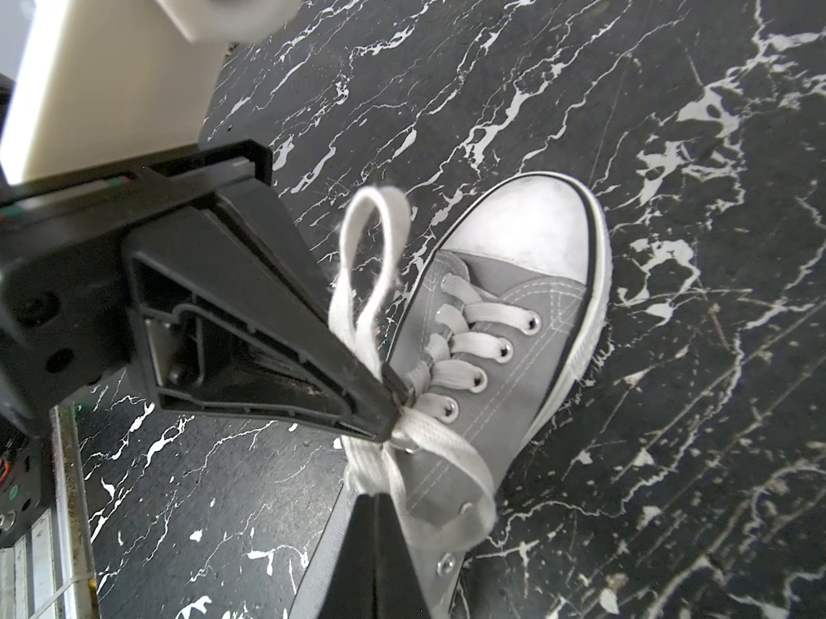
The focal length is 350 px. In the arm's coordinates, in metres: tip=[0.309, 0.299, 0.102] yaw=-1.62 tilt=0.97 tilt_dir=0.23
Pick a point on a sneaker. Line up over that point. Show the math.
Sneaker: at (495, 412)
Going straight down, the gripper lands at: (454, 507)
Gap right in the picture ≈ 0.027 m
Gap up in the picture ≈ 0.031 m
Picture right, in the arm's axes = (cos(yaw), sin(yaw)) = (cos(-1.62), sin(-1.62)) = (-0.049, -0.999)
Picture up, in the arm's axes = (-sin(yaw), cos(yaw)) = (0.999, -0.049)
Move = gap right · picture right + gap up · picture up = 0.027 · (-0.049, -0.999) + 0.031 · (0.999, -0.049) = (0.030, -0.028) m
Target = tip + move = (0.309, 0.299) + (0.030, -0.028) = (0.339, 0.271) m
Distance to move = √(0.030² + (-0.028)²) = 0.041 m
Lined up already (within 0.02 m)? 0.041 ≥ 0.02, so no
